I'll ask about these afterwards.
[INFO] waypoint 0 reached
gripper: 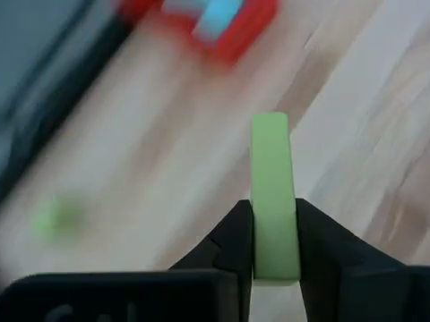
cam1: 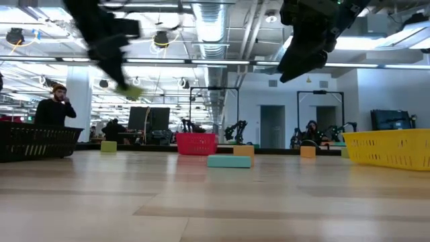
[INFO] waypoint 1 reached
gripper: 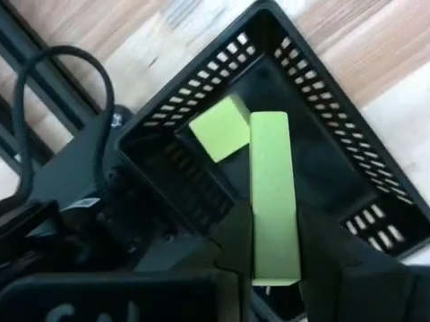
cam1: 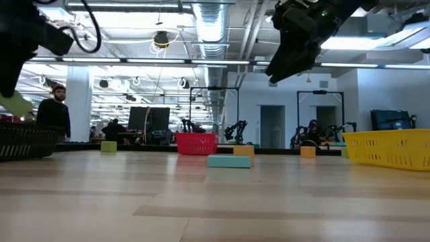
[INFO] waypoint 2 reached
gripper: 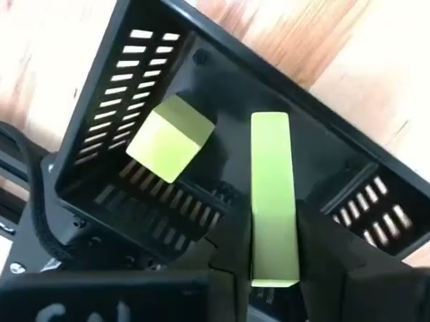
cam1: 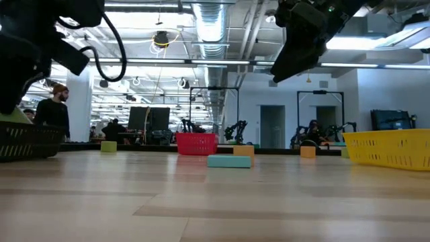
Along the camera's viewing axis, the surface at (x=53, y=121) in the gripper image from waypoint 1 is 22.2 centimetres out.
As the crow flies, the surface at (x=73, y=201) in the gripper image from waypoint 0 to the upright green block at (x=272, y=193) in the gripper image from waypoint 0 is 27.5 centimetres.
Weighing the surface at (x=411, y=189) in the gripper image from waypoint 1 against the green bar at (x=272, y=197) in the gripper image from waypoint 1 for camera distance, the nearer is the green bar at (x=272, y=197) in the gripper image from waypoint 1.
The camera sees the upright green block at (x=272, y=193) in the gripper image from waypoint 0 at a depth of 9.5 centimetres.
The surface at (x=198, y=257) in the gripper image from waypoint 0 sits 6.5 centimetres from the camera.
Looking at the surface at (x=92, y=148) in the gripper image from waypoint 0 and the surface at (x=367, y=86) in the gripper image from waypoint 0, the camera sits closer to the surface at (x=367, y=86) in the gripper image from waypoint 0.
